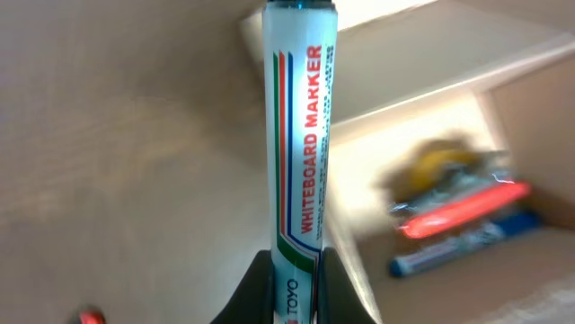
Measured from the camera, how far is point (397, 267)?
261 millimetres

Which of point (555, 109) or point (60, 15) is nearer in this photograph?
point (555, 109)

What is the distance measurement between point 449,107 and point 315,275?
25.7 centimetres

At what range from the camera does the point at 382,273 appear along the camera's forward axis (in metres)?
0.266

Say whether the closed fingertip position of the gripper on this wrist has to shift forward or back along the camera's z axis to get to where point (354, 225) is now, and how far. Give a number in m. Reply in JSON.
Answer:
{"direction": "forward", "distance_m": 0.172}

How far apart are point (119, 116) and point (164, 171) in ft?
0.216

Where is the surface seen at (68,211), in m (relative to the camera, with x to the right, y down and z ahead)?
(-0.200, 0.044, 0.261)

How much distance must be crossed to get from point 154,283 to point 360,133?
23.2cm

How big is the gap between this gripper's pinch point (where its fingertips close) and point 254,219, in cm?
17.5

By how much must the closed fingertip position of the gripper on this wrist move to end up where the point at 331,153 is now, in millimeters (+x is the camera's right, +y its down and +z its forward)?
(40, -42, 175)

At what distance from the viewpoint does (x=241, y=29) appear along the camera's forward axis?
0.899 feet

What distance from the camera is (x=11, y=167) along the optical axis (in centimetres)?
26.2

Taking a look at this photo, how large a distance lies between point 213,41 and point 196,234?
0.179m

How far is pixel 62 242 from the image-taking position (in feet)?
0.853

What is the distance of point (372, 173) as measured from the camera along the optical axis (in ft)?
0.887

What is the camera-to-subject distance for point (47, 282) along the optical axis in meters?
0.258

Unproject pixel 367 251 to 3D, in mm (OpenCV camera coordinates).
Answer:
(71, 81, 266)

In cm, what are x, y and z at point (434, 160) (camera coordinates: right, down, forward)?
(13.4, -0.2, 27.0)

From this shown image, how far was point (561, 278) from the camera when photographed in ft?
0.599

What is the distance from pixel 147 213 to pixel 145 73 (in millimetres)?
129

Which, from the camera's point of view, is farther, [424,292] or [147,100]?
[147,100]

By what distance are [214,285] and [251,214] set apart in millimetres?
72

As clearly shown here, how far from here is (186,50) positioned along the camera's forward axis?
271 mm

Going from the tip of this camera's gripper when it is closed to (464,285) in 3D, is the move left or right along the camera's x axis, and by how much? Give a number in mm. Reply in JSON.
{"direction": "right", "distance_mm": 131}

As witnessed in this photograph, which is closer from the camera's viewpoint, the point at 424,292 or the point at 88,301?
the point at 424,292
